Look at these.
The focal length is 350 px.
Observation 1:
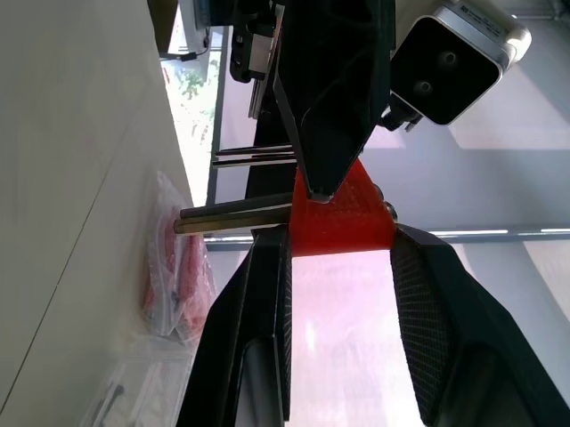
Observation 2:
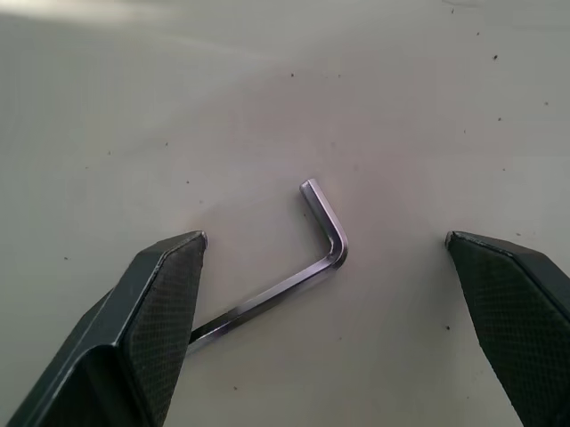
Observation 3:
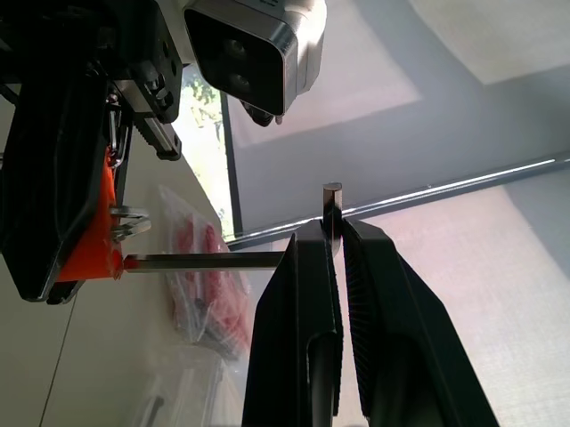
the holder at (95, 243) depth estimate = 0.099 m
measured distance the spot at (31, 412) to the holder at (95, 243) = 0.228 m
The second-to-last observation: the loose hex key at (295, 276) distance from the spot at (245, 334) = 0.021 m
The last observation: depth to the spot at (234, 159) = 0.921 m
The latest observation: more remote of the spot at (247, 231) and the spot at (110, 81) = the spot at (247, 231)
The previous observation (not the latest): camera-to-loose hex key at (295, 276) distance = 0.101 m
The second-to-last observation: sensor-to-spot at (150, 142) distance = 0.112 m
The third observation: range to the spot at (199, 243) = 0.493 m
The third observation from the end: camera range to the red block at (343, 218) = 0.096 m
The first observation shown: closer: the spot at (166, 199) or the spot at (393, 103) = the spot at (393, 103)
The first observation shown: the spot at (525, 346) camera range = 0.060 m
